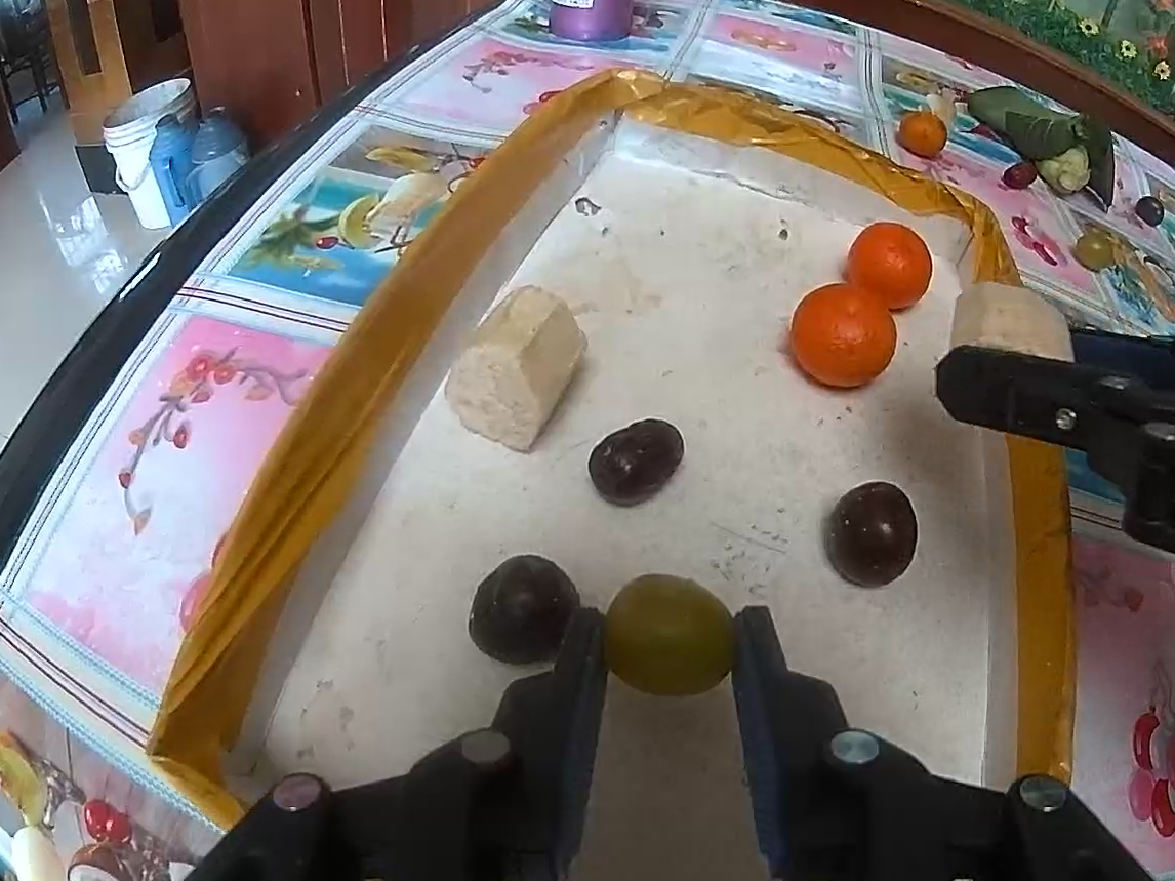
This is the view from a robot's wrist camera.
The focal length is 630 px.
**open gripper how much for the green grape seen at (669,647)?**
approx. 2.4 cm

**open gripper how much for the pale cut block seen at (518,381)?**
approx. 3.0 cm

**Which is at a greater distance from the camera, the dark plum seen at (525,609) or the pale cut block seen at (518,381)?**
the pale cut block

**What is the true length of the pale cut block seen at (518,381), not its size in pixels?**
approx. 4.5 cm

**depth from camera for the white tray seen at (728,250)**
approx. 24.1 cm

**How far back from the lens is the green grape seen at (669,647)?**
approx. 10.9 cm

